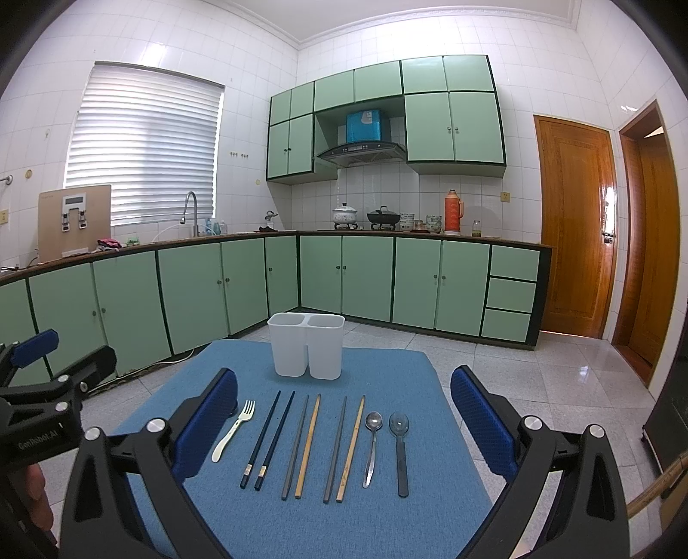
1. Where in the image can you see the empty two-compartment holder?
(306, 351)
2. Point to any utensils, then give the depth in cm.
(308, 443), 34.2cm
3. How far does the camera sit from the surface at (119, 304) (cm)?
108.0cm
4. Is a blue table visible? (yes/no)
yes
